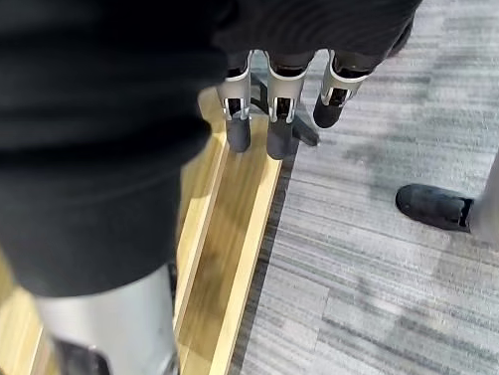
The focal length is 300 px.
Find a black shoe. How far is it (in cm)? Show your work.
Location: (436, 207)
Endpoints: (430, 225), (438, 188)
Size in the image = sqrt((438 - 430)^2 + (225 - 188)^2) = 38 px
Real size ≈ 6.2 cm
Depth = focal length * real size / size in the image = 300 * 6.2 / 38 = 48.9 cm
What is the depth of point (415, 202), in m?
0.50
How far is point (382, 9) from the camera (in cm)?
6.4
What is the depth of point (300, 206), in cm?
62.4
